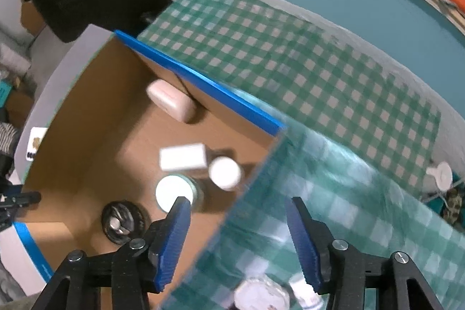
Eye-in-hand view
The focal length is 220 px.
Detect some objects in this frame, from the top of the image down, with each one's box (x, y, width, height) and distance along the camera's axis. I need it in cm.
cardboard box: [22, 32, 260, 273], 29.1 cm
small white bottle: [208, 156, 35, 35], 20.8 cm
white lidded jar: [155, 174, 49, 39], 20.6 cm
black tape roll: [101, 200, 45, 45], 23.8 cm

